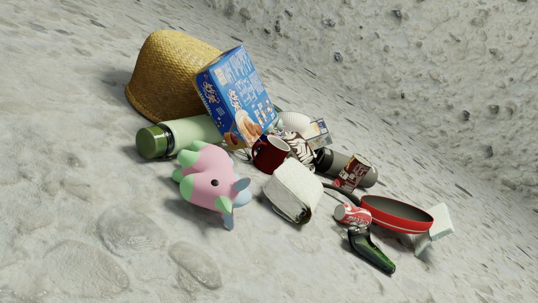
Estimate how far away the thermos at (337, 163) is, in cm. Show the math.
Opposite edges: (315, 158), (377, 180)
True size parallel to the image plane ~ 21.9 cm
Size in the image = sqrt((377 - 315)**2 + (180 - 158)**2) = 66 px
Focal length ~ 390 px
Distance = focal length * true size / size in the image = 390 * 21.9 / 66 = 129.4 cm
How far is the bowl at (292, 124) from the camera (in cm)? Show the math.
Opposite edges: (277, 114), (310, 120)
True size parallel to the image plane ~ 10.8 cm
Size in the image = sqrt((310 - 277)**2 + (120 - 114)**2) = 34 px
Distance = focal length * true size / size in the image = 390 * 10.8 / 34 = 123.9 cm
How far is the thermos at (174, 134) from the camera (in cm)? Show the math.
Opposite edges: (136, 148), (215, 124)
True size parallel to the image plane ~ 18.7 cm
Size in the image = sqrt((215 - 136)**2 + (148 - 124)**2) = 83 px
Distance = focal length * true size / size in the image = 390 * 18.7 / 83 = 87.9 cm
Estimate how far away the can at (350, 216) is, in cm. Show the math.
Opposite edges: (334, 211), (371, 220)
True size parallel to the image plane ~ 10.4 cm
Size in the image = sqrt((371 - 334)**2 + (220 - 211)**2) = 38 px
Distance = focal length * true size / size in the image = 390 * 10.4 / 38 = 106.7 cm
